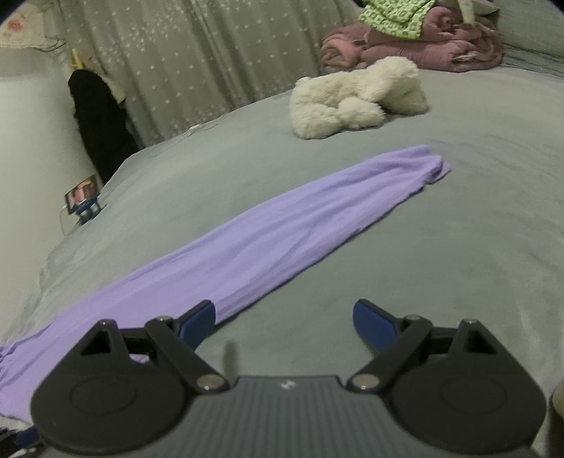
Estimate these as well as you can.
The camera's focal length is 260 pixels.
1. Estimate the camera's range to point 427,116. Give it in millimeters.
Approx. 378 mm
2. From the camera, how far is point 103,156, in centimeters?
Approx. 164.8 cm
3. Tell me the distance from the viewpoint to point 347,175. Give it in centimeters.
Approx. 26.9 cm
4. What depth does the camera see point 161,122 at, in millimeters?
Approx. 1922 mm
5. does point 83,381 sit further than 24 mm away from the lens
Yep
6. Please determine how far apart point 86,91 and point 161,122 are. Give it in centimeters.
Approx. 77.0 cm
